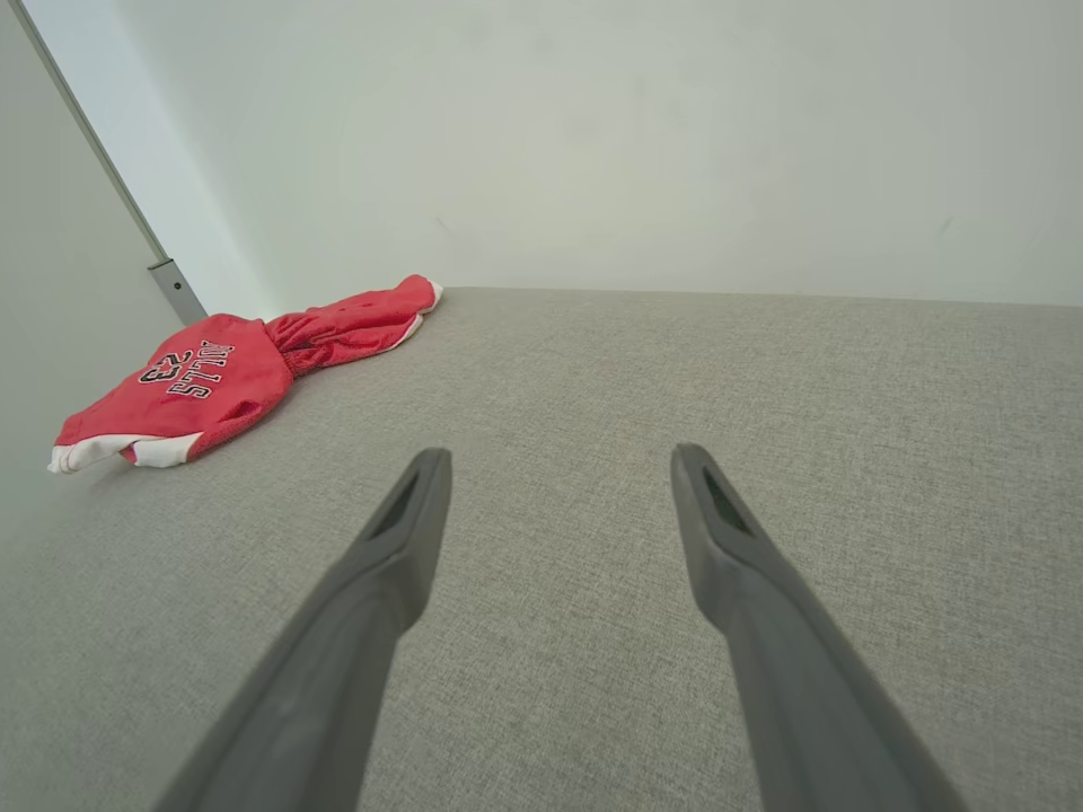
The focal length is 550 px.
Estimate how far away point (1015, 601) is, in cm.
16.7
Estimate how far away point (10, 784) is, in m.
0.222
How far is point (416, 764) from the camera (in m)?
0.178
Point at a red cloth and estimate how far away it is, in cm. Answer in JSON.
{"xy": [226, 364], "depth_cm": 41.0}
